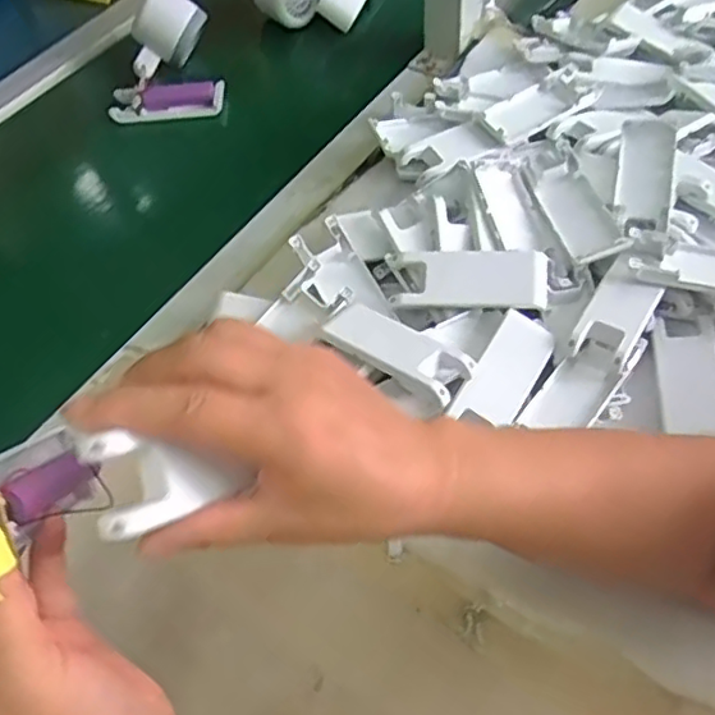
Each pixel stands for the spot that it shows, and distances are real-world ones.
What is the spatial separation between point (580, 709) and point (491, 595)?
72 millimetres

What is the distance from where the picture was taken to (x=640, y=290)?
0.475 m

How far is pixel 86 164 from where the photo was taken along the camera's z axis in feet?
3.665

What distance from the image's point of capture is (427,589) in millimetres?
401

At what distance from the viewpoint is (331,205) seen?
23.37 inches

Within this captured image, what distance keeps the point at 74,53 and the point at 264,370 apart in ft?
2.090

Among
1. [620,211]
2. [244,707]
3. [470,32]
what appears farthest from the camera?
[470,32]

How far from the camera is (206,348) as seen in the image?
267 mm

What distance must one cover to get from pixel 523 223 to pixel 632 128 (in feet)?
0.376

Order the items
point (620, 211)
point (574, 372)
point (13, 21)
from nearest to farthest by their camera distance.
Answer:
point (574, 372)
point (620, 211)
point (13, 21)

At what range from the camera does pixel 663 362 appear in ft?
1.594

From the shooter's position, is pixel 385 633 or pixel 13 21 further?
pixel 13 21

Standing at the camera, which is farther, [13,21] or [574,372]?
[13,21]

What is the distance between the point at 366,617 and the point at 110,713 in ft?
0.583

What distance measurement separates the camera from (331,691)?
1.222 feet

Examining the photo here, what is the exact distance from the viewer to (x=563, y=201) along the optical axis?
20.26 inches

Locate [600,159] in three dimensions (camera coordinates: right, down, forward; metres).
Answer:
(0.183, -0.148, 0.556)

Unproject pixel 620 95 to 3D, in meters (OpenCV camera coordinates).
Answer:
(0.221, -0.218, 0.624)

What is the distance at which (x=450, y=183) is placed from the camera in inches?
21.87

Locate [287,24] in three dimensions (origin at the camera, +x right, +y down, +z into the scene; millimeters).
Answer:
(-71, -333, 755)

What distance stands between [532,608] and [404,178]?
362mm

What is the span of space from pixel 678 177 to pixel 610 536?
0.296 meters

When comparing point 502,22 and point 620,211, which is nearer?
point 620,211
